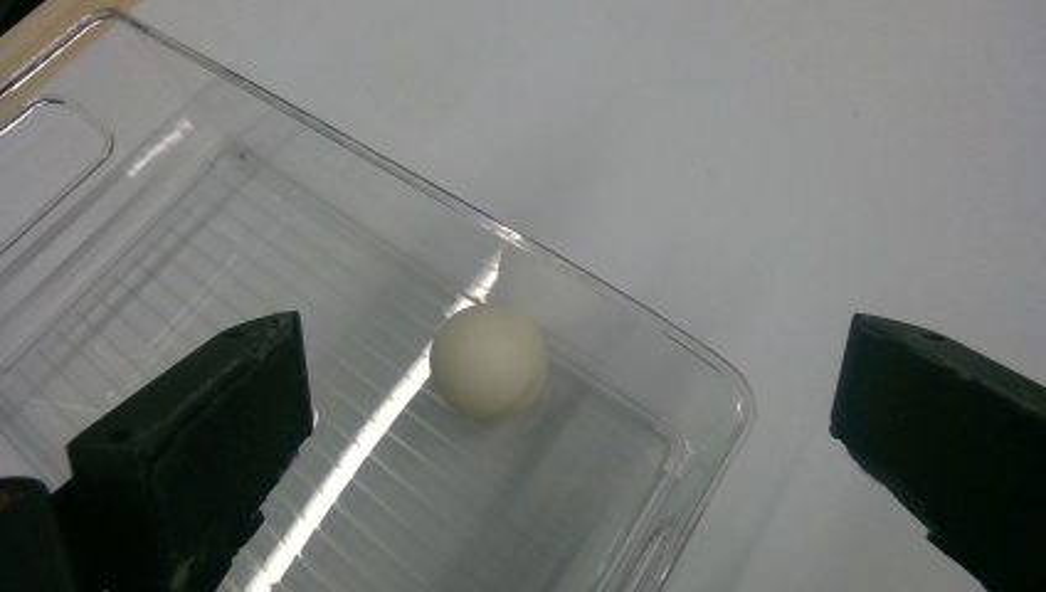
### Quick check: width of the cream ping-pong ball? Reply in plain English.
To grasp the cream ping-pong ball, the gripper must open about 39 mm.

### Looking at this photo, what's the depth of the cream ping-pong ball? Reply in plain English.
The cream ping-pong ball appears at a camera distance of 177 mm.

